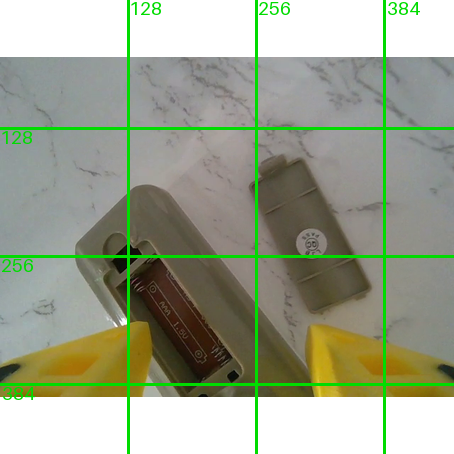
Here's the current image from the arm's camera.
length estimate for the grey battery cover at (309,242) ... 6.2 cm
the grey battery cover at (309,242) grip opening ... 2.3 cm
